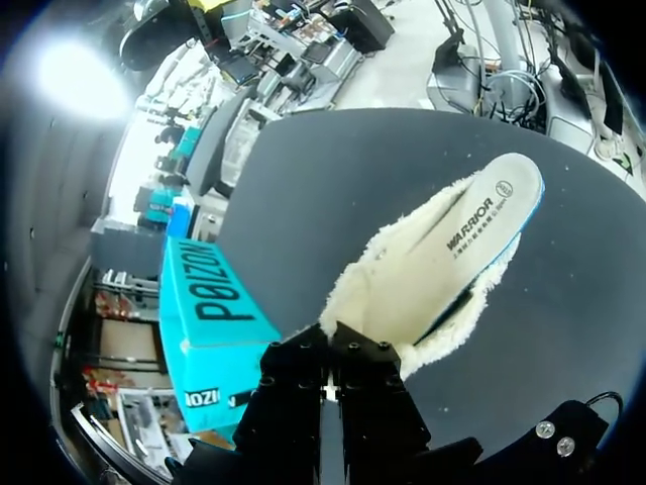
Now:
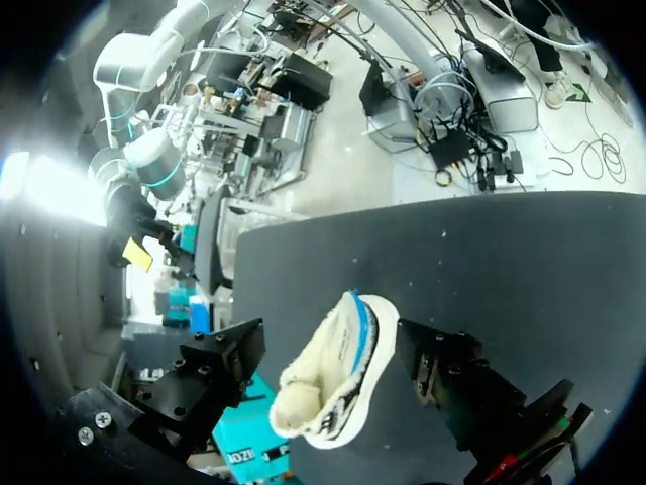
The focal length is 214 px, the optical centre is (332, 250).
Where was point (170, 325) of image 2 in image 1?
[144, 225]
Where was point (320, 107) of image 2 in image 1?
[372, 53]
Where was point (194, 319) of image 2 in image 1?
[173, 221]
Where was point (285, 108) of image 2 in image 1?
[336, 41]
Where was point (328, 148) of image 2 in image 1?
[369, 90]
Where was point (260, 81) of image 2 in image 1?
[322, 8]
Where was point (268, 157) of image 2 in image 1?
[300, 81]
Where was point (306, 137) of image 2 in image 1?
[347, 74]
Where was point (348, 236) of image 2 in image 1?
[458, 133]
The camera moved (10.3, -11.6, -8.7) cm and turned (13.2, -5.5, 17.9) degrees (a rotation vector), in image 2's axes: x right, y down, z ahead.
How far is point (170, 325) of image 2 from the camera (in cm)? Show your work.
Same point in image 1: (144, 225)
Lens distortion: too large to triangulate
Depth by eye ≈ 137.1 cm
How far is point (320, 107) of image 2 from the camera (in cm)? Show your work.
Same point in image 1: (372, 53)
Lens distortion: too large to triangulate
Depth by eye ≈ 182.1 cm
